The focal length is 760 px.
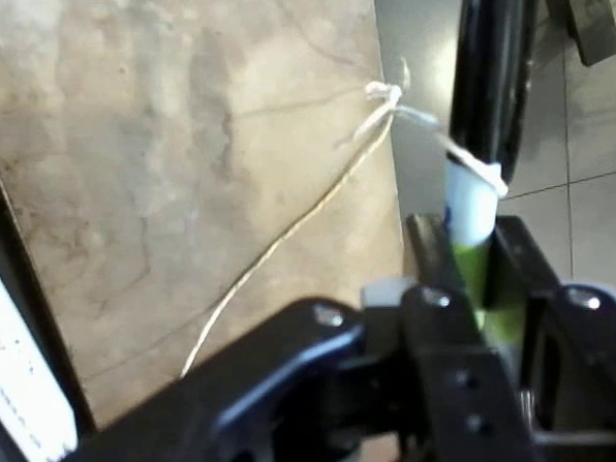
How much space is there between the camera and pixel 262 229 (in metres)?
0.345

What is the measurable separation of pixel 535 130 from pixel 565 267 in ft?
1.022

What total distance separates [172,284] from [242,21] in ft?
0.407

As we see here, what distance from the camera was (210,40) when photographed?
30.3 centimetres

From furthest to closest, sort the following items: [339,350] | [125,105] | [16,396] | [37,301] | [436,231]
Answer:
[37,301]
[125,105]
[16,396]
[436,231]
[339,350]

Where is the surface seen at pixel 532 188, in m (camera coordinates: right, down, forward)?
(0.423, -0.080, 1.411)

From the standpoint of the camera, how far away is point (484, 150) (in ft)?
0.508

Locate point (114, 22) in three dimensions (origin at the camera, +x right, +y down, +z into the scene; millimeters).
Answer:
(-75, -81, 294)

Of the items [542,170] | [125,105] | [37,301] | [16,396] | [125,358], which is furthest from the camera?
[542,170]

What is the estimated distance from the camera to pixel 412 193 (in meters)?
0.349

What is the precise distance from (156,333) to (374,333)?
0.816 ft

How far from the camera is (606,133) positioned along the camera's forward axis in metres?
1.387

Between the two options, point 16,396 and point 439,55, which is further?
point 439,55

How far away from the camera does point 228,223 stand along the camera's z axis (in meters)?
0.340

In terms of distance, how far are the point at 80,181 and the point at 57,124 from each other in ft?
0.085

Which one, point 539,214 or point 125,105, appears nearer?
point 125,105

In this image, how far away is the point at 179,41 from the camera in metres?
0.301

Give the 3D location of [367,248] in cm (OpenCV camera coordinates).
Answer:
(2.8, 0.8, 35.7)

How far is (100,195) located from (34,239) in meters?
0.034

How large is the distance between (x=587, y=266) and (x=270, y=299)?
1.291 m

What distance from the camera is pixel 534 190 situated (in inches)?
55.67

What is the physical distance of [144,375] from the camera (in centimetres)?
37.0
